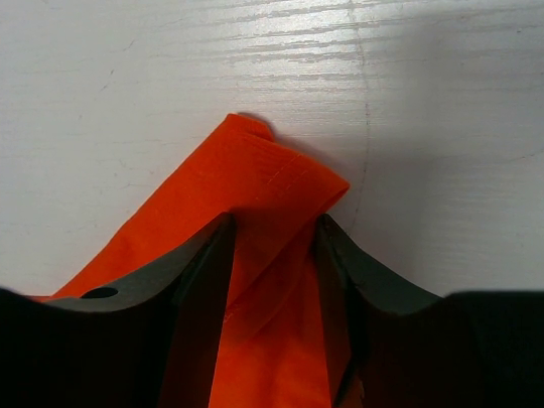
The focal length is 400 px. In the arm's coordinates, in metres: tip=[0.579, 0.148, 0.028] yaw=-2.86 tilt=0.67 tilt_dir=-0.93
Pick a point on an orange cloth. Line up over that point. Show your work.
Orange cloth: pixel (272, 370)
Spot straight below the gripper: (274, 223)
Offset right in the image ≈ -0.003 m
Offset up in the image ≈ -0.071 m
Image right, in the arm's axes = (cos(yaw), sin(yaw)) = (cos(-2.86), sin(-2.86)) = (-0.961, -0.278)
Image up, in the arm's axes = (-sin(yaw), cos(yaw)) = (0.278, -0.961)
Move = offset right × image right + offset up × image up = -0.003 × (-0.961, -0.278) + (-0.071) × (0.278, -0.961) = (-0.017, 0.069) m
New position = tip + move = (0.579, 0.148) + (-0.017, 0.069) = (0.562, 0.217) m
Distance to move = √((-0.017)² + 0.069²) = 0.071 m
Lined up before the move (within 0.02 m)? 0.071 ≥ 0.02, so no
